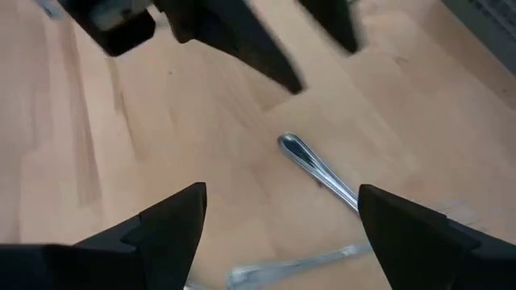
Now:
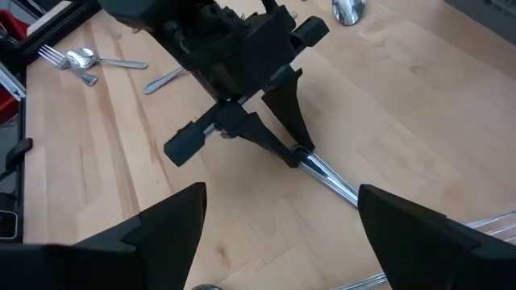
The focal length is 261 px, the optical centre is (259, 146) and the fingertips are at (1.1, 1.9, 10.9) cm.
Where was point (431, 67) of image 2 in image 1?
[414, 61]
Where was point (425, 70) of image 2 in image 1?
[407, 63]
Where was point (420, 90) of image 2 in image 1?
[399, 82]
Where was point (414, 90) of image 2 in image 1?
[394, 82]
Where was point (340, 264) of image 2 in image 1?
[296, 239]
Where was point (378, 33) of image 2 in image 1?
[371, 17]
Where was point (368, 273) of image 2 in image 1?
[321, 250]
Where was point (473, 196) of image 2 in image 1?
[429, 188]
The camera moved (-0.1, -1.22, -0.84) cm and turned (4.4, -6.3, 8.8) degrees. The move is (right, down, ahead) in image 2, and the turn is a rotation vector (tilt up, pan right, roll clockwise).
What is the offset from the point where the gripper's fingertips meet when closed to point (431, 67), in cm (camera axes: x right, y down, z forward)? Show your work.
Match in image 1: (414, 61)
Lens distortion: small
Without the rotation = (414, 61) rotated by (-4.4, 6.3, -8.8) degrees = (436, 52)
Parallax in y = 52 - 67 = -15 px
Pixels from centre = 52 - 146 = -94 px
Depth = (focal length × move down - pixels from centre × move ahead) / parallax = (261 × (-1.22) - (-94) × (-0.84)) / (-15) = (-318.42 - 78.96) / (-15) = -397.38 / (-15) = 26.5 cm
Right of the camera ≈ 17.7 cm
Down from the camera ≈ -8.1 cm
Offset = (right, down, depth) - fingertips = (17.7, -8.1, 26.5) - (1.1, 1.9, 10.9) = (16.6, -10.0, 15.6) cm
Is that point where the fingertips would close? no
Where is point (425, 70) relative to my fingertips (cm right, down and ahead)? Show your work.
Match in image 1: (407, 63)
Lens distortion: small
Without the rotation = (407, 63) rotated by (-4.4, 6.3, -8.8) degrees = (429, 55)
Parallax in y = 55 - 70 = -15 px
Pixels from centre = 55 - 146 = -91 px
Depth = (focal length × move down - pixels from centre × move ahead) / parallax = (261 × (-1.22) - (-91) × (-0.84)) / (-15) = (-318.42 - 76.44) / (-15) = -394.86 / (-15) = 26.3 cm
Right of the camera ≈ 16.9 cm
Down from the camera ≈ -7.8 cm
Offset = (right, down, depth) - fingertips = (16.9, -7.8, 26.3) - (1.1, 1.9, 10.9) = (15.8, -9.7, 15.4) cm
Is that point where the fingertips would close? no
